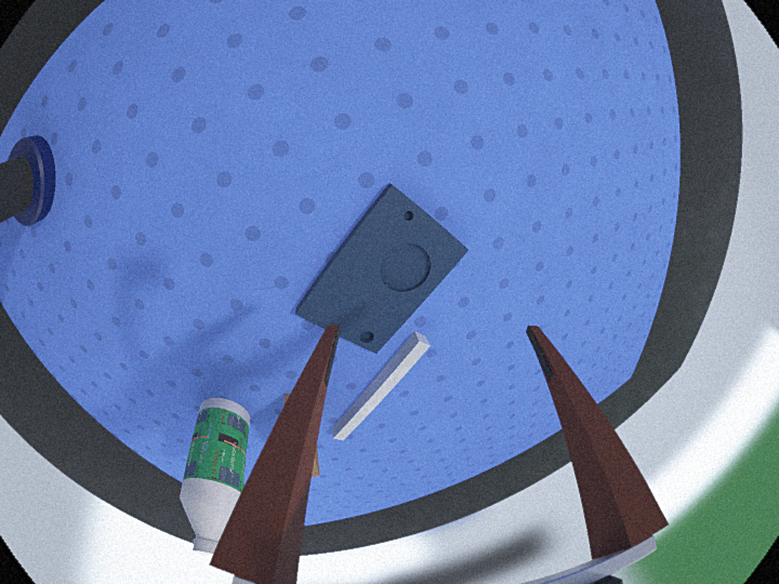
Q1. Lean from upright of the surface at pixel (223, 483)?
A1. ~0°

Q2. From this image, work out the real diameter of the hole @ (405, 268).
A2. ~1.8 inches

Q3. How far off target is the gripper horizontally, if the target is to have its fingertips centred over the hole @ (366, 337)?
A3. ~3.4 inches

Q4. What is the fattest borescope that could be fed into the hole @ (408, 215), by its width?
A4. ~0.3 inches

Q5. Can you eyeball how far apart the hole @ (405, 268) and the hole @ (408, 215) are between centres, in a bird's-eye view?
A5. ~1.8 inches

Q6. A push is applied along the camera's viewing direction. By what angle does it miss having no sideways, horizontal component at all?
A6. ~32°

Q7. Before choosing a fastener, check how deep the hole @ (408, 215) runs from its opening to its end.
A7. ~0.2 inches

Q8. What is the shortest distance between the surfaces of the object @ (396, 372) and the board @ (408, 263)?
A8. ~0.9 inches

